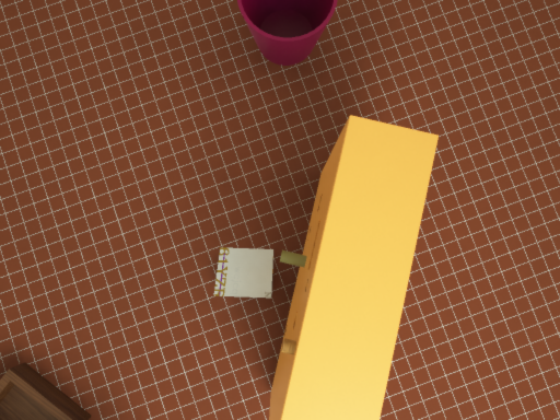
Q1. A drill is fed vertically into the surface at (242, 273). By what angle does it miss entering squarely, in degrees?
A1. 37°.

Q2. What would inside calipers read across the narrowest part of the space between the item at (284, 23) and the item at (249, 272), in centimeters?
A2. 17.6cm.

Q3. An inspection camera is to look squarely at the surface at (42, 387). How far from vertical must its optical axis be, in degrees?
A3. 89°.

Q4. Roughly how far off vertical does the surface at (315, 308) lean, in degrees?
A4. 90°.

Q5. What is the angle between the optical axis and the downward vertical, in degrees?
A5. 5°.

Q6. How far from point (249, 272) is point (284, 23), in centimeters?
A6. 24.3cm.

